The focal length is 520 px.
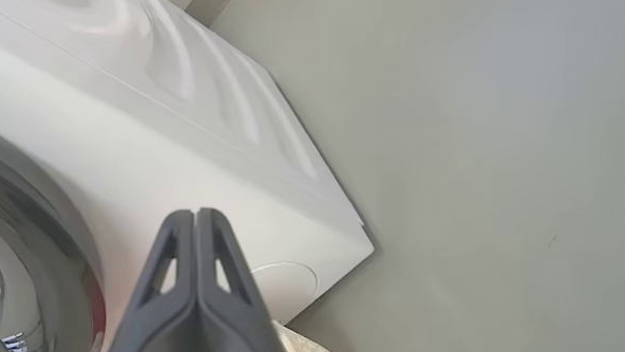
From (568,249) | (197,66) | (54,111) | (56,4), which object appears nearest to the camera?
(54,111)

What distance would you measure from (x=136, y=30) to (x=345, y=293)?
358 millimetres

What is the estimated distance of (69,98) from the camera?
329 millimetres

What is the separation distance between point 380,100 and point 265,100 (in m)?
0.143

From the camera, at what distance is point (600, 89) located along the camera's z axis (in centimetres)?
50.6

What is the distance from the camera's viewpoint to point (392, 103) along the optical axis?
66.6 centimetres

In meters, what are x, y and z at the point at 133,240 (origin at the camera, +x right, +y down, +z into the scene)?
(-0.154, 0.058, 0.434)

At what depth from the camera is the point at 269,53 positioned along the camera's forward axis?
2.974 ft

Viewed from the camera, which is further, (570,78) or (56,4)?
(570,78)

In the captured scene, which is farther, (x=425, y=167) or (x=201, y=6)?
(x=201, y=6)

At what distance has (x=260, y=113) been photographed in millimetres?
591

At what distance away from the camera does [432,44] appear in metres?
0.661

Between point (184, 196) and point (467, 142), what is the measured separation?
0.302 metres

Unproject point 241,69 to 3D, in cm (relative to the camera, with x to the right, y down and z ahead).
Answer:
(-9.2, -13.9, 67.3)

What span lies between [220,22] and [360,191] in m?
0.636

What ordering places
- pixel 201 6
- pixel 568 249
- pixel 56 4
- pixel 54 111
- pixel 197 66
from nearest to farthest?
pixel 54 111, pixel 56 4, pixel 568 249, pixel 197 66, pixel 201 6

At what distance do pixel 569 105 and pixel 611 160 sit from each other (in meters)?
0.066

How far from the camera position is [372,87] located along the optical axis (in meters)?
0.701

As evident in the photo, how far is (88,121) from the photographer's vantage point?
1.132 feet

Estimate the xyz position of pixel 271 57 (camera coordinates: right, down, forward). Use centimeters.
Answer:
(-6.9, -20.4, 89.9)

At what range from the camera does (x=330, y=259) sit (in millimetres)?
541

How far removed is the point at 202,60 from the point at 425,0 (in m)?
0.307

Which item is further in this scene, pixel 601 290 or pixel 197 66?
pixel 197 66
